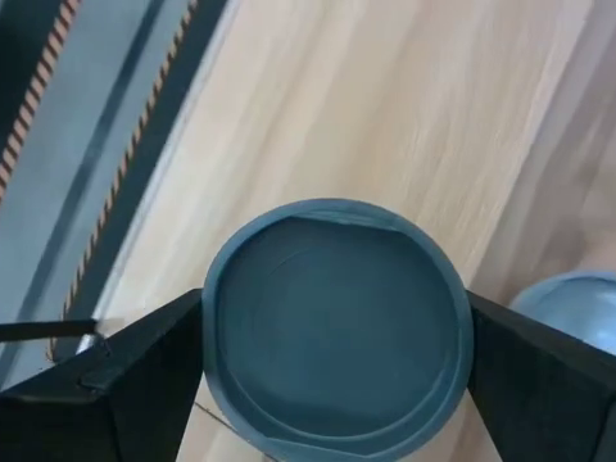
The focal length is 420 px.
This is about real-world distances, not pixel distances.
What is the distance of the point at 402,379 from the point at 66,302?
5.282 ft

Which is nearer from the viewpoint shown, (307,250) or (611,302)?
(307,250)

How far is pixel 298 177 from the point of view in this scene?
23.0 centimetres

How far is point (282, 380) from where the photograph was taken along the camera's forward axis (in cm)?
10.5

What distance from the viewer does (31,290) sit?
1.501m

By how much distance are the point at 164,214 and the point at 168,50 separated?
137.8 centimetres

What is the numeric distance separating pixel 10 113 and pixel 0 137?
0.111 meters

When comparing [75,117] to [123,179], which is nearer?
[123,179]

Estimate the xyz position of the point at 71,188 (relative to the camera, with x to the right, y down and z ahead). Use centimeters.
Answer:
(-87.9, -16.0, 150.1)

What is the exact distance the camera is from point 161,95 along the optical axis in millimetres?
1405

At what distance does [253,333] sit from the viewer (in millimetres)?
105

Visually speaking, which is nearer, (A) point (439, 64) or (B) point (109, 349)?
(B) point (109, 349)

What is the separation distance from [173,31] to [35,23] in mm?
754

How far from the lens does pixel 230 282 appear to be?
105mm

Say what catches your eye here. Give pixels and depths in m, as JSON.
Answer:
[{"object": "can", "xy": [336, 327], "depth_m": 0.105}]

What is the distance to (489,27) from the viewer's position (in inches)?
8.17

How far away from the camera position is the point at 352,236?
0.104 m

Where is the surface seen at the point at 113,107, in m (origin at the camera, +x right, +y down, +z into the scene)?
(-0.709, -0.450, 1.481)
